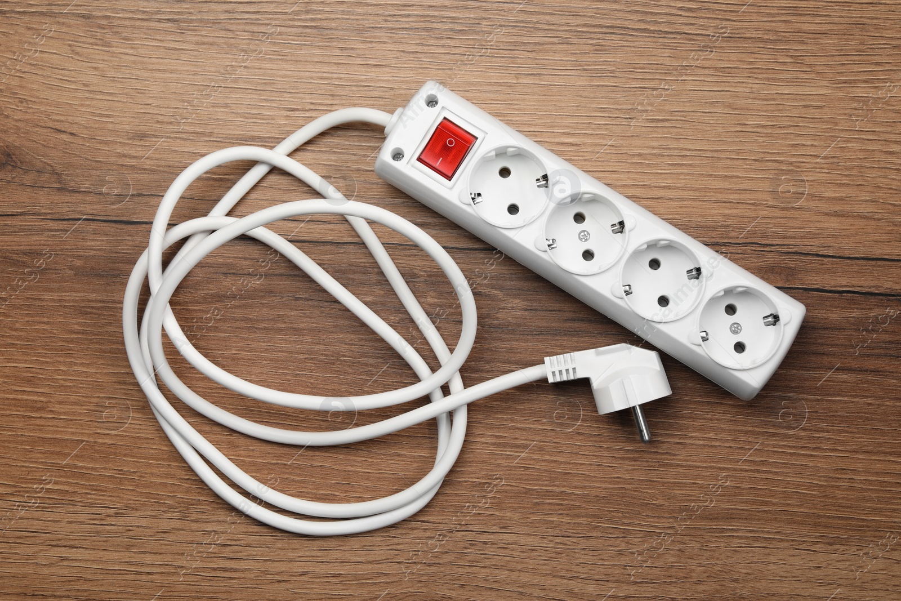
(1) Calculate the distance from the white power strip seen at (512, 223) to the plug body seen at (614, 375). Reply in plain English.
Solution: Somewhere around 9.0cm.
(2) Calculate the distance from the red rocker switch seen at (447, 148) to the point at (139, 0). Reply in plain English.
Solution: Somewhere around 19.0cm.
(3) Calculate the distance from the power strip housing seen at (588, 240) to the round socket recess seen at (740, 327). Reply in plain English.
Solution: Somewhere around 8.8cm.
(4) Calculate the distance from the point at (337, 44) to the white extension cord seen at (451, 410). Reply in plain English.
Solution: Somewhere around 20.2cm.
